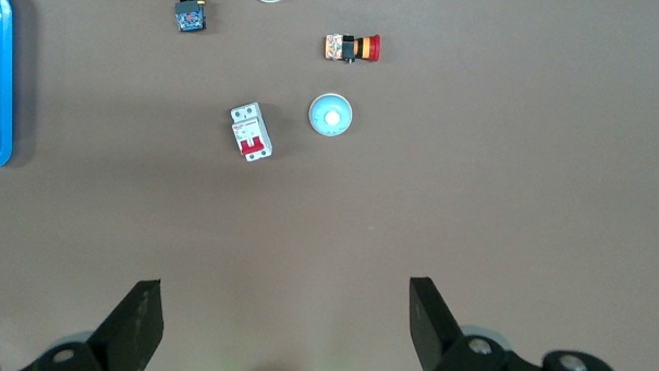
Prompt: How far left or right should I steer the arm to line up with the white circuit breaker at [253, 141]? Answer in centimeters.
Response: 6.7 cm to the left

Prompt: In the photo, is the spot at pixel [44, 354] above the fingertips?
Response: no

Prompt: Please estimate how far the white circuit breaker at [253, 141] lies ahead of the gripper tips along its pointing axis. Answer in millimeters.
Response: 416 mm

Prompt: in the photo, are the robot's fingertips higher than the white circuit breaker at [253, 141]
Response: no

